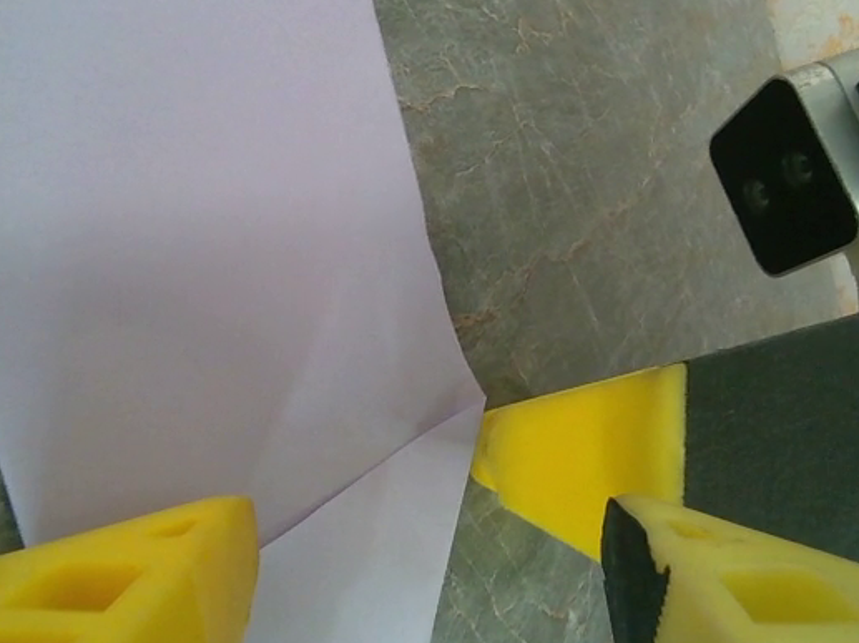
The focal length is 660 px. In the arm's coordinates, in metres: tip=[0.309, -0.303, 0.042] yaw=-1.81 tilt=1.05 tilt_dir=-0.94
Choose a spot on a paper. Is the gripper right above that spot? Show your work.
Paper: at (148, 148)
Going straight down, the gripper lands at: (288, 524)
Gap right in the picture ≈ -0.032 m
Gap up in the picture ≈ 0.060 m
Picture right, in the arm's axes = (cos(yaw), sin(yaw)) = (cos(-1.81), sin(-1.81)) = (-0.237, -0.972)
Picture up, in the arm's axes = (-sin(yaw), cos(yaw)) = (0.972, -0.237)
Move = gap right · picture right + gap up · picture up = -0.032 · (-0.237, -0.972) + 0.060 · (0.972, -0.237) = (0.066, 0.017) m
Goal = tip + move = (0.309, -0.303) + (0.066, 0.017) = (0.375, -0.286) m
Distance to move = √(0.066² + 0.017²) = 0.068 m
Lined up (within 0.02 m)? 0.068 ≥ 0.02, so no
